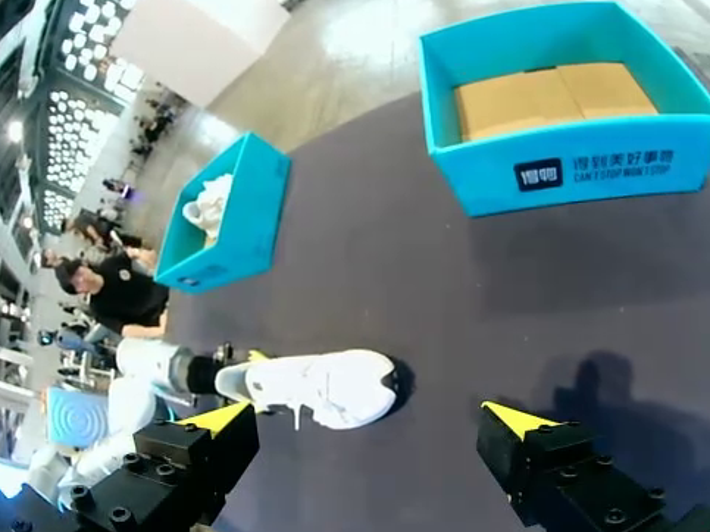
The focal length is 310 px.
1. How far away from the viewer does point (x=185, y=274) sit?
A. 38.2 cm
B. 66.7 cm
B
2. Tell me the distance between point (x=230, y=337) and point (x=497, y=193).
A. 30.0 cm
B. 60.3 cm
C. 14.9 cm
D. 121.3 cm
B
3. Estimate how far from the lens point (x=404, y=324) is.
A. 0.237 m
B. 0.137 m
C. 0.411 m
C
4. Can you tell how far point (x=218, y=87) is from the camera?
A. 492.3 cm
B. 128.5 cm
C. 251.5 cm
A
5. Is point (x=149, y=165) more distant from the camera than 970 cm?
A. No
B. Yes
A
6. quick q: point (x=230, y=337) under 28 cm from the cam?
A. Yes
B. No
B
